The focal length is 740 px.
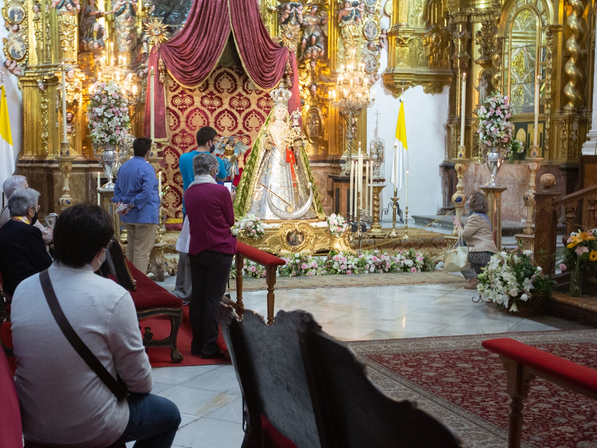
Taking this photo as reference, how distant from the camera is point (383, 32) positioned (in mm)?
14295

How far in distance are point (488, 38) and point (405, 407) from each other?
1329 centimetres

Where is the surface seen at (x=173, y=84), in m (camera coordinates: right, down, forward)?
(-2.09, -2.33, 12.44)

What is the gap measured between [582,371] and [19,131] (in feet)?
36.7

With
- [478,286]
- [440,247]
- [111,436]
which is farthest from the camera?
[440,247]

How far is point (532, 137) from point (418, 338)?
27.1 feet

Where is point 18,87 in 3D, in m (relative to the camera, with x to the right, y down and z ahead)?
(-4.57, -2.22, 12.02)

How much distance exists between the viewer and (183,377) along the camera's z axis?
494cm

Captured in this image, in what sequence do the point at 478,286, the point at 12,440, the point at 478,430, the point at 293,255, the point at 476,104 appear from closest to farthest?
1. the point at 12,440
2. the point at 478,430
3. the point at 478,286
4. the point at 293,255
5. the point at 476,104

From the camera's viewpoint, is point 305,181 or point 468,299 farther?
point 305,181

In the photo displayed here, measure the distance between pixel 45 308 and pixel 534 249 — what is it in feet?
20.3

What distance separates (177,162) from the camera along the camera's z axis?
12.4 meters

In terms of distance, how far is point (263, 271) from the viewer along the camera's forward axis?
8783mm

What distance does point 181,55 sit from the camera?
38.3 ft

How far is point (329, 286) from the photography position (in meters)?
8.26

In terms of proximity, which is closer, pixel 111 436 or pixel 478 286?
pixel 111 436

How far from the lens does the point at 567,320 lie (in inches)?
269

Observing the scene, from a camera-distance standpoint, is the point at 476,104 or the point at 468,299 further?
the point at 476,104

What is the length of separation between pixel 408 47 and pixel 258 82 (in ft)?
11.7

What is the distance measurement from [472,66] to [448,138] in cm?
142

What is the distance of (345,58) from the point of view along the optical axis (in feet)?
43.9

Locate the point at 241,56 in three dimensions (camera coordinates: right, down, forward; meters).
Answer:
(-0.91, -2.69, 11.95)

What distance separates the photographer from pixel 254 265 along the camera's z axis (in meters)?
8.74
